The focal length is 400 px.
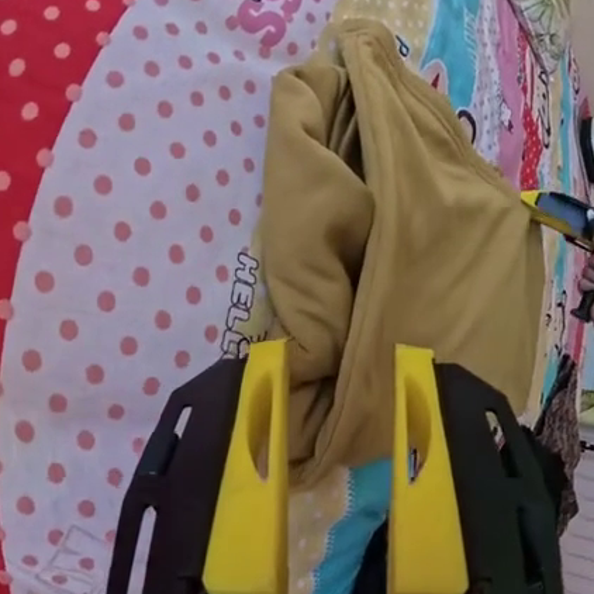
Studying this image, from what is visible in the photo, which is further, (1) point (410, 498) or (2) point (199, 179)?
(2) point (199, 179)

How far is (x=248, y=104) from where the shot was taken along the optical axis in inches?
7.13

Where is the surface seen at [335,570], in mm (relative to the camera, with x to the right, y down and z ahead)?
(24, 199, 245)

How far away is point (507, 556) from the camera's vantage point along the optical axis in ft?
0.182

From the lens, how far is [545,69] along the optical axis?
1.949 ft

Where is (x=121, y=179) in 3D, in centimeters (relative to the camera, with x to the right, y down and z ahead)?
(-6.6, -4.5, 14.1)

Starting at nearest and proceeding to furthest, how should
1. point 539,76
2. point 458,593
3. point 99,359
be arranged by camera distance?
point 458,593 → point 99,359 → point 539,76

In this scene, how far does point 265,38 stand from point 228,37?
0.88 inches

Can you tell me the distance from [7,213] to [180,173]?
0.226ft

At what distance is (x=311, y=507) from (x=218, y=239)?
157mm

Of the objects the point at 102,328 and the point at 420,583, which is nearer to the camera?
the point at 420,583

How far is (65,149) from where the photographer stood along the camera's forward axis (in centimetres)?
12.6

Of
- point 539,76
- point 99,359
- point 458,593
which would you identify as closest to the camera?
point 458,593

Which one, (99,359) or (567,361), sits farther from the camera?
(567,361)

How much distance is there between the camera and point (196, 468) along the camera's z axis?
7.9 centimetres

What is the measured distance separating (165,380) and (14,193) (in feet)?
0.297

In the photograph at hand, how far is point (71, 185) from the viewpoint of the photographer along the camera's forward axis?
128 mm

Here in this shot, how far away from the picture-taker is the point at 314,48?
0.204 meters

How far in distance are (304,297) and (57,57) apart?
14.6 cm

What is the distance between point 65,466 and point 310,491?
13.4 cm

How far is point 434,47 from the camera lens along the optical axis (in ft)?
0.970

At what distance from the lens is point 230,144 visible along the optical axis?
0.174 meters

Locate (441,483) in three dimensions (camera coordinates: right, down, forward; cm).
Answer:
(2.9, 3.8, 7.2)
